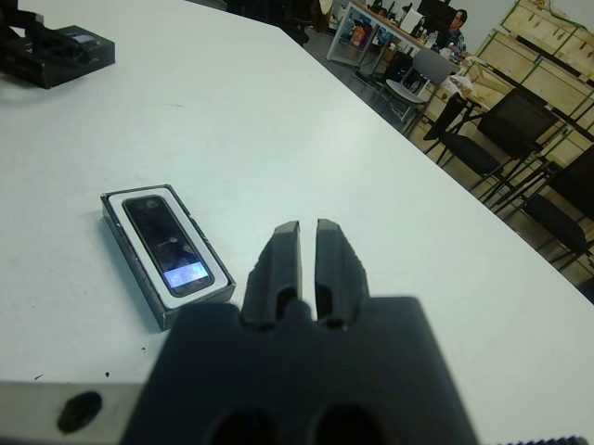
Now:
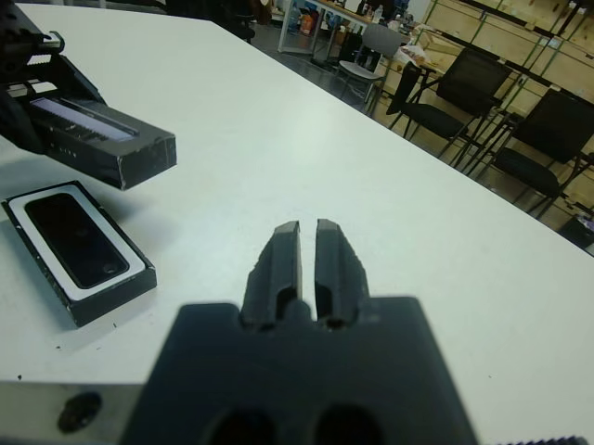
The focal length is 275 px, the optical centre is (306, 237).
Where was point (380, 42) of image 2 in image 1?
[430, 67]
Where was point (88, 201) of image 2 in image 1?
[180, 208]
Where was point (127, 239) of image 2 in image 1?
[213, 251]
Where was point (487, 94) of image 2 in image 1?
[529, 137]
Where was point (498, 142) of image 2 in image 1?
[532, 187]
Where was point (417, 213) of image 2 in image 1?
[462, 261]
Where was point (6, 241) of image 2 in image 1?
[97, 232]
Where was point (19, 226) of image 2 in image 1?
[118, 224]
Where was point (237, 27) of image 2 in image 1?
[293, 30]
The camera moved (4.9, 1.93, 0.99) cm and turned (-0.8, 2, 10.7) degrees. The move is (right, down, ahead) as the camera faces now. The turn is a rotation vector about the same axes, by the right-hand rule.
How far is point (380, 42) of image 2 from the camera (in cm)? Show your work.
Match in image 1: (430, 67)
Lens distortion: small
Corrected for the turn = (430, 67) rotated by (0.8, -2, -10.7) degrees = (386, 45)
Disparity in x = 386 − 380 = 6 px, too small to triangulate
Depth ≈ 235.9 cm
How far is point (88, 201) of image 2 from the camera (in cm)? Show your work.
Match in image 1: (180, 208)
Lens distortion: small
Corrected for the turn = (180, 208) rotated by (0.8, -2, -10.7) degrees = (164, 229)
Disparity in x = 164 − 88 = 76 px
Pixels from centre = 164 − 306 = -142 px
Depth = (focal length × move right − pixels from centre × move ahead) / disparity = (275 × 4.9 − (-142) × 0.99) / 76 = (1347.5 − (-140.58)) / 76 = 1488.08 / 76 = 19.6 cm
